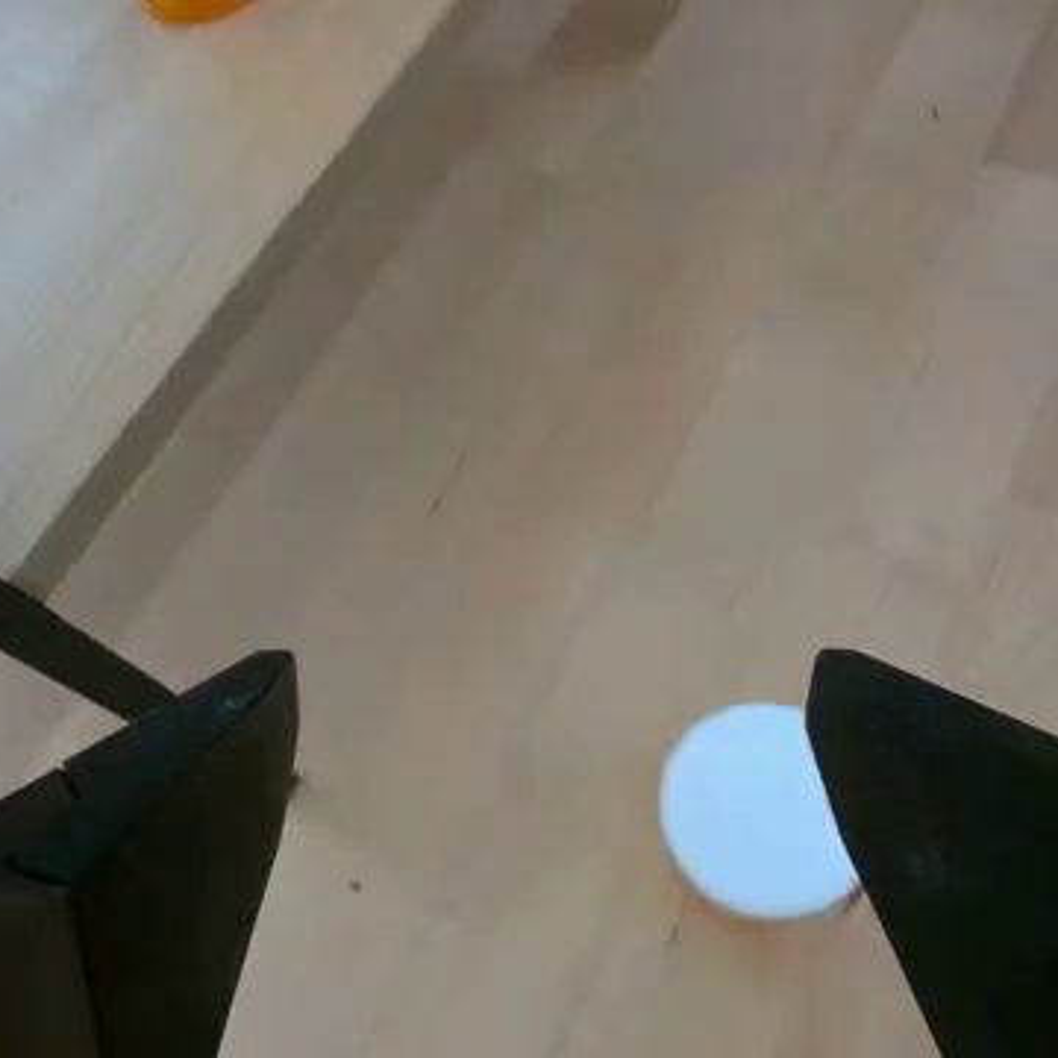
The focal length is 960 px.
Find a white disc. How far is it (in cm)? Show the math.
Position in the image: (759, 809)
Opposite edges: (714, 713), (779, 917)
Span in the image = √((779 − 714)² + (917 − 713)²) = 214 px
Actual span ≈ 4.3 cm
Distance from the camera = focal length × actual span / span in the image = 960 × 4.3 / 214 = 19.3 cm
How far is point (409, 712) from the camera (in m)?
0.294
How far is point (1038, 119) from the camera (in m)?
0.365
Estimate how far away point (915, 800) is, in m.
0.085
